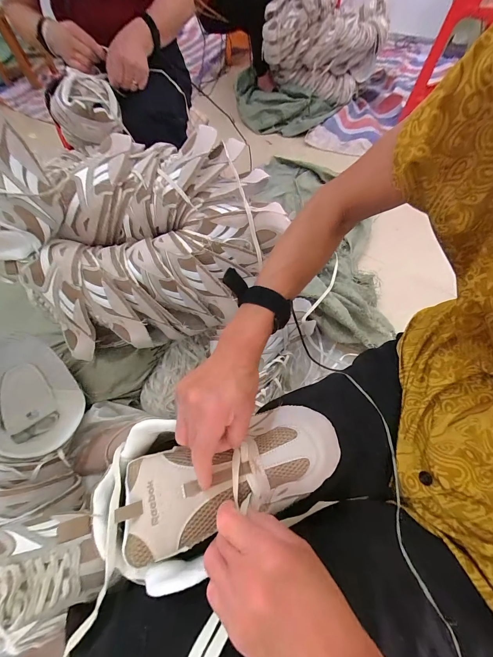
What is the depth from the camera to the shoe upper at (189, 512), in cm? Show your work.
Edge pixels: (108, 573), (313, 411)
Actual size parallel to the image plane ≈ 25.3 cm
Size in pixels = sqrt((313 - 108)^2 + (573 - 411)^2) = 261 px
Focal length ≈ 270 px
Distance = focal length * actual size / size in pixels = 270 * 25.3 / 261 = 26.2 cm
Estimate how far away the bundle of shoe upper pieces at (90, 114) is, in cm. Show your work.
Edge pixels: (66, 68), (104, 140)
Actual size parallel to the image plane ≈ 19.3 cm
Size in pixels = sqrt((104 - 66)^2 + (140 - 68)^2) = 81 px
Distance = focal length * actual size / size in pixels = 270 * 19.3 / 81 = 64.3 cm
